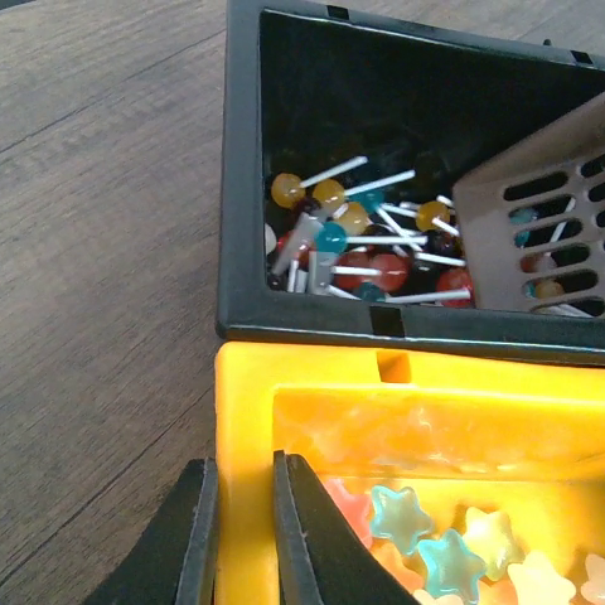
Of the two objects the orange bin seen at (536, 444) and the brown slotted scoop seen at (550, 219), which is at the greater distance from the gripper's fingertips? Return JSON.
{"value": "brown slotted scoop"}

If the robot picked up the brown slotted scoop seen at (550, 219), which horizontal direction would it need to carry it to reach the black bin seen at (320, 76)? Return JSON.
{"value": "left"}

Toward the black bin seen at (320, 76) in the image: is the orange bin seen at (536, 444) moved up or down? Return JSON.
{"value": "up"}

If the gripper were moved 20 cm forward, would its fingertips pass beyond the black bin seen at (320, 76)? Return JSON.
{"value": true}

